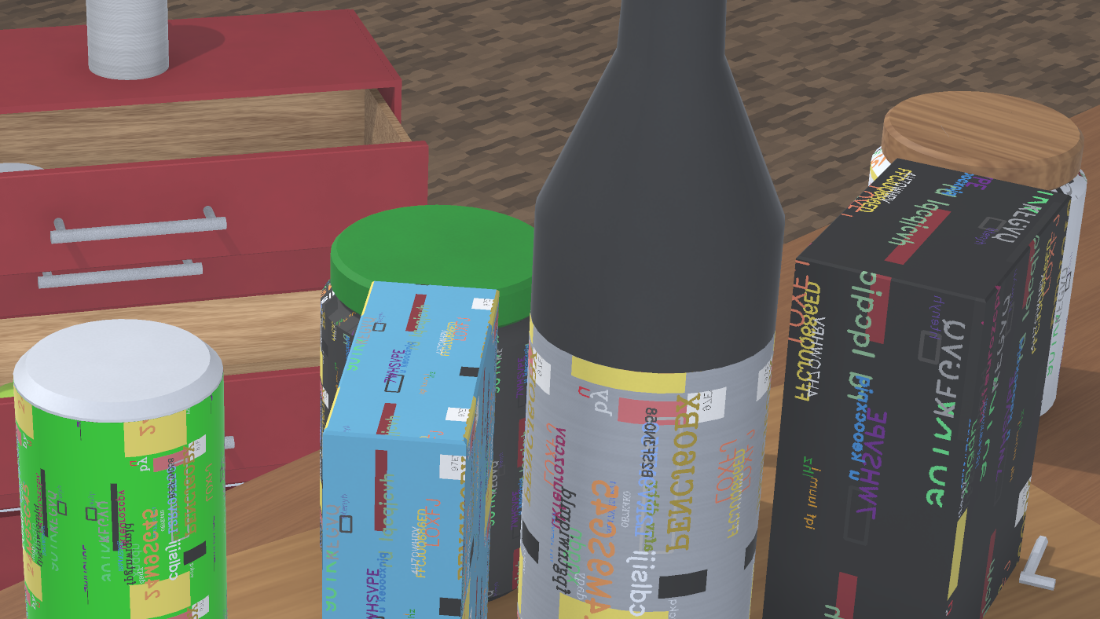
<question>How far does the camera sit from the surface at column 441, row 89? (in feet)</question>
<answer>12.3 ft.</answer>
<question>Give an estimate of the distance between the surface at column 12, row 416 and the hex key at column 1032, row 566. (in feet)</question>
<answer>That's roughly 4.6 ft.</answer>
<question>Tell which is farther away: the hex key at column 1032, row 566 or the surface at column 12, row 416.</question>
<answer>The surface at column 12, row 416.</answer>
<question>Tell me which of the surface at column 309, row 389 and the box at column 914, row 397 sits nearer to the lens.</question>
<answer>the box at column 914, row 397</answer>
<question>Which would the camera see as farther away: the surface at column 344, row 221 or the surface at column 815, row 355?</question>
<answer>Farther: the surface at column 344, row 221</answer>
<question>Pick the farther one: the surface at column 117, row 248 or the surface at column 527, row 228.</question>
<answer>Looks like the surface at column 117, row 248.</answer>
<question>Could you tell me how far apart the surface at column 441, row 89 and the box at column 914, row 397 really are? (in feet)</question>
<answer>Somewhere around 9.7 ft.</answer>
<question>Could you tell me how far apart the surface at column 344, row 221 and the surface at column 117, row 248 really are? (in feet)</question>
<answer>About 0.7 ft, straight-line.</answer>
